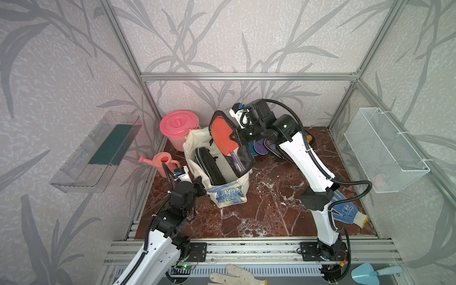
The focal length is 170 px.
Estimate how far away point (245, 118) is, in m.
0.618
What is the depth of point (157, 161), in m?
0.915
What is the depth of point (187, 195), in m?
0.572
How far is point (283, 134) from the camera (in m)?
0.478
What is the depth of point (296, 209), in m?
0.872
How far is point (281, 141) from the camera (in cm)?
49.7
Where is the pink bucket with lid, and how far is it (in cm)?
(172, 124), 98.9 cm
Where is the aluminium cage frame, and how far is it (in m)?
(161, 131), 0.966 m
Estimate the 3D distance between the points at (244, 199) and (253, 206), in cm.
5.8
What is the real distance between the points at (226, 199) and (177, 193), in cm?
31.1
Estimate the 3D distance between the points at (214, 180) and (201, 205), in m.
0.187
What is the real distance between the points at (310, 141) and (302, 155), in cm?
69.3
